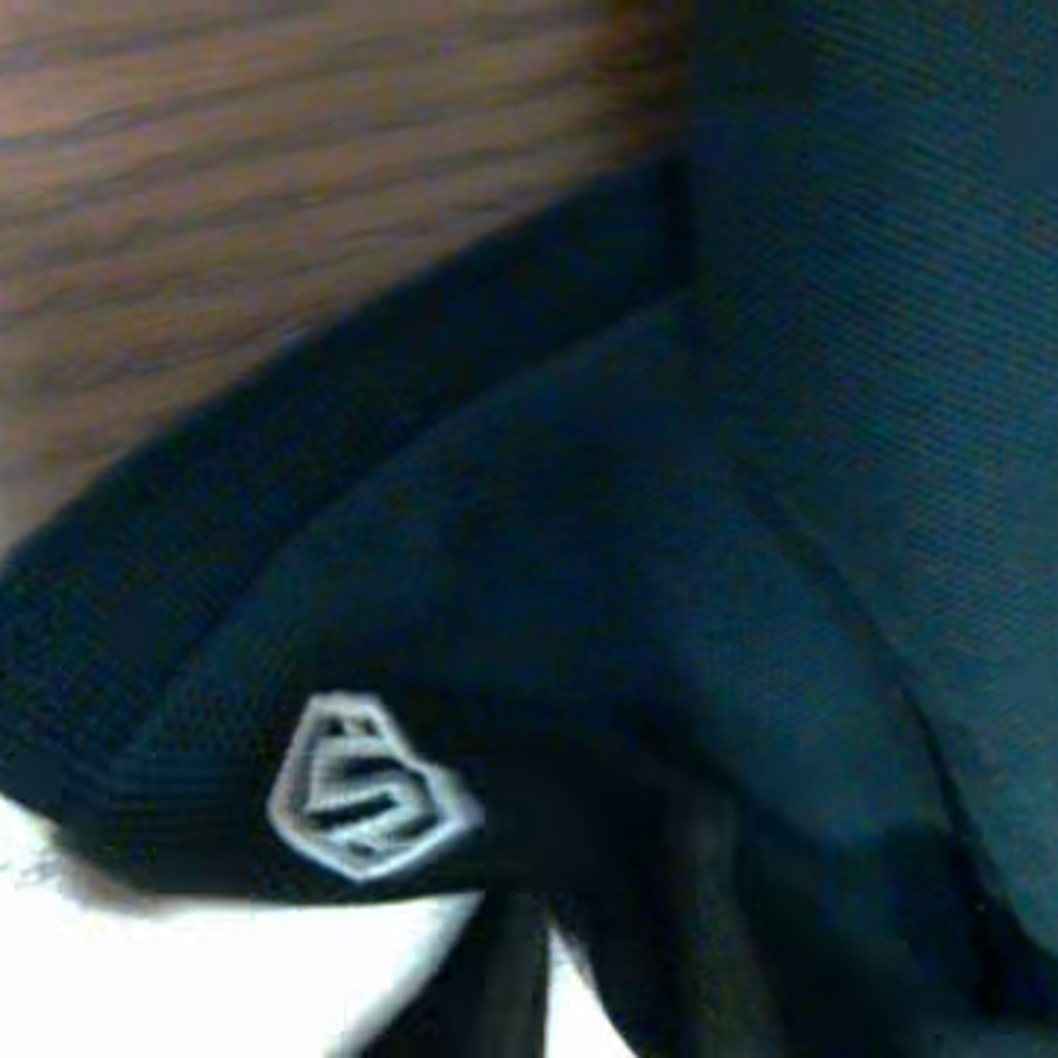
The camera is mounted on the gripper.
Measure the width of the small white logo at pixel (368, 792) from the image. Answer in mm. Format: JSON -> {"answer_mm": 19}
What's the depth of the small white logo at pixel (368, 792) in this frame in mm? Format: JSON -> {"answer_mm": 96}
